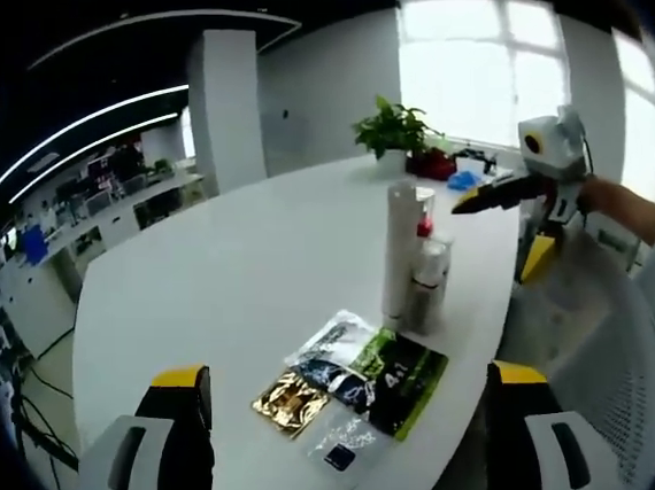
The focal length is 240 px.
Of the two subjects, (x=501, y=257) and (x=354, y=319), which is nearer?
(x=354, y=319)

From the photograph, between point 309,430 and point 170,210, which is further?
point 170,210

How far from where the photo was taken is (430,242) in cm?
24.4

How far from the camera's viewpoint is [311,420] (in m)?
0.192

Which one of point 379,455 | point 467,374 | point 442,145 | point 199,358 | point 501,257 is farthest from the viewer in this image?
point 442,145

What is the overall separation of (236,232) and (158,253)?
256 mm

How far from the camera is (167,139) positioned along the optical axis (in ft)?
11.606

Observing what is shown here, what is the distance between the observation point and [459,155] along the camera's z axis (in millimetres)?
1203

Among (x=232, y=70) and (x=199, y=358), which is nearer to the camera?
(x=199, y=358)

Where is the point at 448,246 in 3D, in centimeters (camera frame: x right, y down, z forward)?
(13.1, -0.1, 24.2)

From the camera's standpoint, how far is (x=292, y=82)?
2644 mm

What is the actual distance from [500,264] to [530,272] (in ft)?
0.946

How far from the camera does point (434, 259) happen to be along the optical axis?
0.227 meters

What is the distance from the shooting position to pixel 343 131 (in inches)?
103.76

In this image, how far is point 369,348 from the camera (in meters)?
0.264

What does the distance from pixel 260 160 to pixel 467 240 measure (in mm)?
2872

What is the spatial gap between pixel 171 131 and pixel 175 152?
0.427m

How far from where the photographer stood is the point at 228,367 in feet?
0.835

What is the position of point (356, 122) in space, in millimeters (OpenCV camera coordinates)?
(311, -1392, 2489)

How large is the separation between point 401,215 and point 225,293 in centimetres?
32.4

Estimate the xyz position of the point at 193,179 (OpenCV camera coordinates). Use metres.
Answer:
(-1.335, -0.673, 2.111)

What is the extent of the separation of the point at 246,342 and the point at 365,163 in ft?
4.514

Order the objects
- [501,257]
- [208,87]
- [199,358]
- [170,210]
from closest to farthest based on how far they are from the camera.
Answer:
[199,358], [501,257], [208,87], [170,210]
